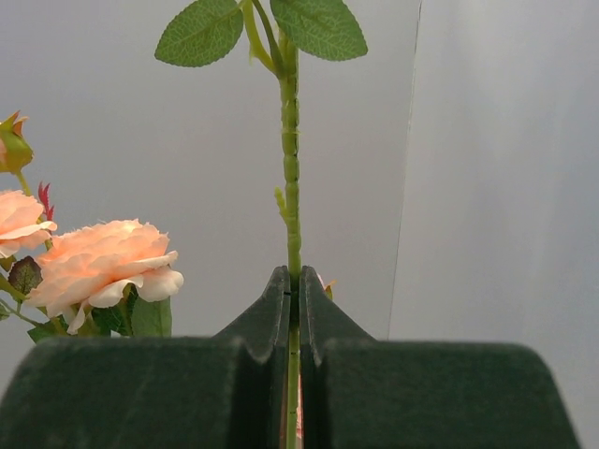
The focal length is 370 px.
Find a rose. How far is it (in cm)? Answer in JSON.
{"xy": [88, 267], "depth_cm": 18.0}
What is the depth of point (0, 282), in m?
0.190
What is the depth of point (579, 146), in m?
0.305
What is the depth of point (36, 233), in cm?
18.1
